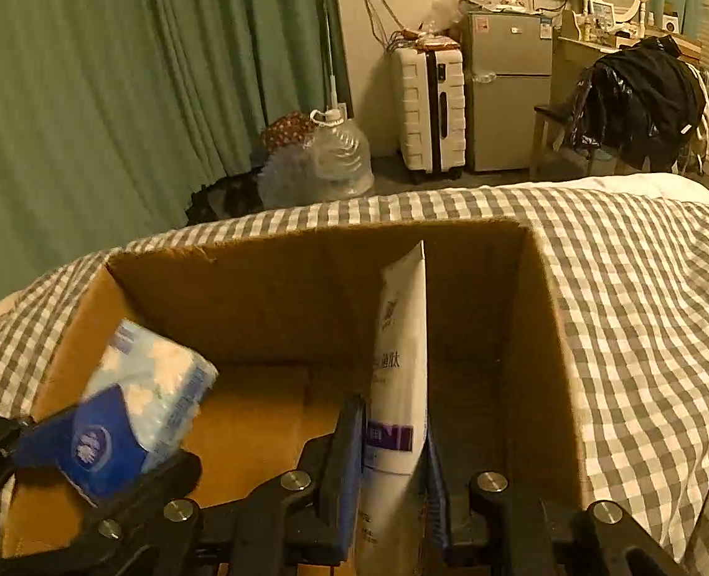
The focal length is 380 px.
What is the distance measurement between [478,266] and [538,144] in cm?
147.1

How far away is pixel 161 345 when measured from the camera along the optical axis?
13.0 centimetres

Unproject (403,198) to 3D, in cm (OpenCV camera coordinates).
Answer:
(4.3, -7.9, 33.5)

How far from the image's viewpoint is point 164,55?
5.008 feet

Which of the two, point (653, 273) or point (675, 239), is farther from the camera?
point (675, 239)

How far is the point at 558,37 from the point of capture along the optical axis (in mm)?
1424

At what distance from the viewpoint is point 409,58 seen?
4.378ft

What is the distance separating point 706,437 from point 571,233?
7.68 inches

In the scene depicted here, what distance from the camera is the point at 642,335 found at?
0.211 metres

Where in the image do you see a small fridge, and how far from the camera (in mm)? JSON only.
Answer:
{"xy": [508, 89], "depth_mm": 1443}

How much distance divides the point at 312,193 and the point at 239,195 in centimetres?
54.0

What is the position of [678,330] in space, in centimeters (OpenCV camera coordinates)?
(23.9, 2.9, 20.9)

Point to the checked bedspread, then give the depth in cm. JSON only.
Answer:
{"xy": [704, 339], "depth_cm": 19.2}

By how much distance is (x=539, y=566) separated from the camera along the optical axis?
4.5 cm

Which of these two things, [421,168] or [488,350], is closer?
[488,350]

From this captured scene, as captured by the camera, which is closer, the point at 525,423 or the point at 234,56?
the point at 525,423

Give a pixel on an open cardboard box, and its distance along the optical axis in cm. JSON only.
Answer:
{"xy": [542, 339], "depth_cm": 11.9}

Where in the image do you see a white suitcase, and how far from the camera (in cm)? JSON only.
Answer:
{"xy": [432, 108], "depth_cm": 147.7}

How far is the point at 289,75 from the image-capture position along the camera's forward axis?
1844 millimetres

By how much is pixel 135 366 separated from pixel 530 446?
152 millimetres

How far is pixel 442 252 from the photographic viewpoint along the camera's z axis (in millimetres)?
150

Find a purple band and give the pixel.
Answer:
[389, 438]
